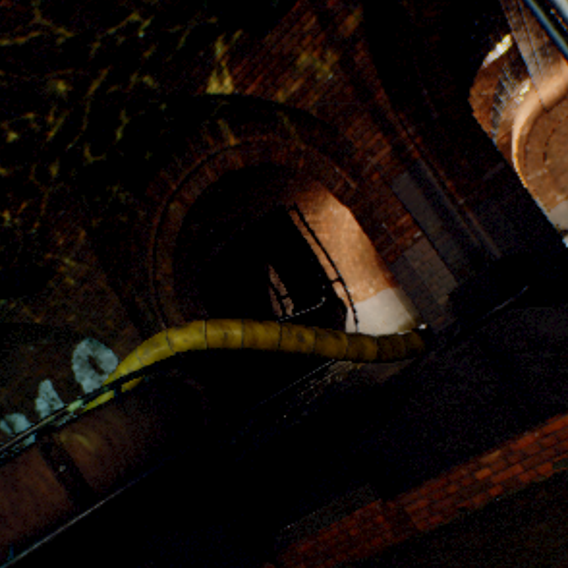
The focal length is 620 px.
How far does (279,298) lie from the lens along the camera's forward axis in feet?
45.3

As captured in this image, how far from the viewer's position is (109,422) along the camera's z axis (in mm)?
6748

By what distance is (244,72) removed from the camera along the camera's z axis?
7.85 metres

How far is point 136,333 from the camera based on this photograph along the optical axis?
9853 millimetres

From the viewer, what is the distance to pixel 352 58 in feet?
25.7

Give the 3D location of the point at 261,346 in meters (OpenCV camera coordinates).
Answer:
(-0.32, 0.89, 8.23)

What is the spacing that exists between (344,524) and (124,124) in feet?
18.4

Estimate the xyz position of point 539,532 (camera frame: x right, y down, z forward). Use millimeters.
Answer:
(2408, 2364, 5649)

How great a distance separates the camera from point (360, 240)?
67.4 feet

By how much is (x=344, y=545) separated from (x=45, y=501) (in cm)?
337

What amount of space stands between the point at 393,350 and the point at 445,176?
2.48 m

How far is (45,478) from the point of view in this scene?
20.6ft

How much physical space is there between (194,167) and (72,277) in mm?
2492

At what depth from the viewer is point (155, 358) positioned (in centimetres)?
816

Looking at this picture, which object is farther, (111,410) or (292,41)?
(292,41)

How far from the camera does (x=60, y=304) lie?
9.77 metres

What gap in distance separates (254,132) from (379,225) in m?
2.14

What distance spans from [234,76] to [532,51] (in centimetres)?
1117

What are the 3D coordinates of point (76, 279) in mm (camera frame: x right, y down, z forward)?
(-3218, -19, 9498)
